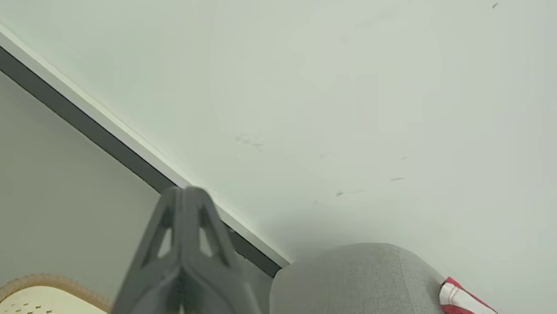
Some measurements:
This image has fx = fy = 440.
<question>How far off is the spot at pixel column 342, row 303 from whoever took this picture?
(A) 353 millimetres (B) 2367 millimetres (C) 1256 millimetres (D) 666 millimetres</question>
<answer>D</answer>
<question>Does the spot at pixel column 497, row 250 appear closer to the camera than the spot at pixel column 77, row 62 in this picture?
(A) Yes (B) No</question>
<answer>B</answer>
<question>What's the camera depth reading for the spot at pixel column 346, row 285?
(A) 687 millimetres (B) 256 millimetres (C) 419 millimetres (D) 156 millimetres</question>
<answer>A</answer>
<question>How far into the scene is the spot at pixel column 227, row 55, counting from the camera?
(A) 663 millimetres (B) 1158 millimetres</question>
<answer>A</answer>
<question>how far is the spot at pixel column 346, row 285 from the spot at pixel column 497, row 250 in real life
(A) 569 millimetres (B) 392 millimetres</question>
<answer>B</answer>
